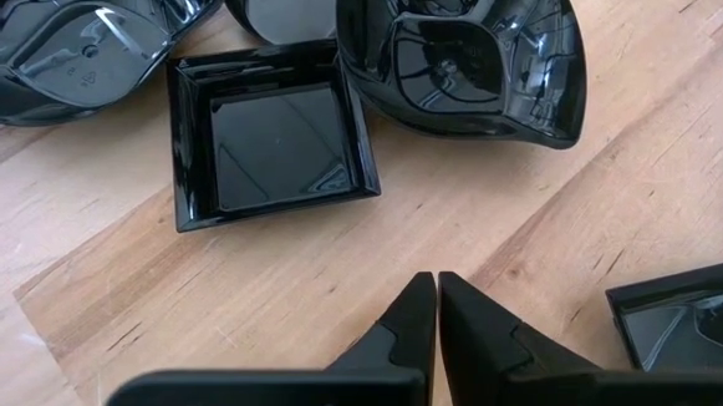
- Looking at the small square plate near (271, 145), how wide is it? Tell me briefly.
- Roughly 6.3cm.
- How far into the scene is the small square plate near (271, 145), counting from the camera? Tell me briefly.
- Around 14.4cm.
